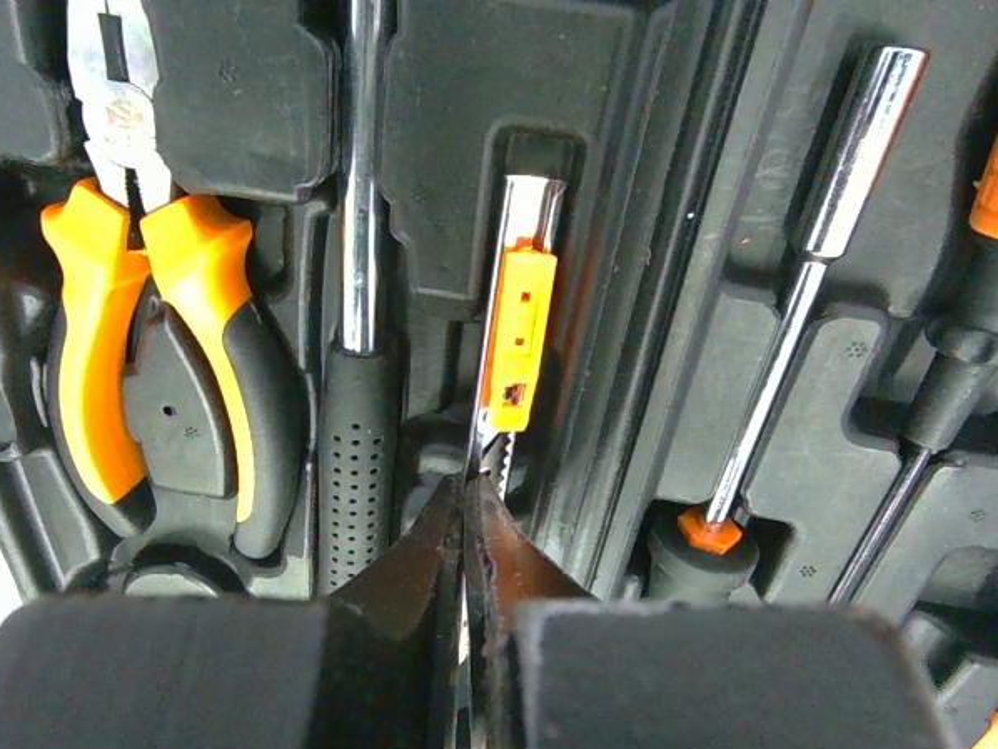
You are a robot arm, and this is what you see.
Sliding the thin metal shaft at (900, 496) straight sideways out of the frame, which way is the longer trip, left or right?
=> left
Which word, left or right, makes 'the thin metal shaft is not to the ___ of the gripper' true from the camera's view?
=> left
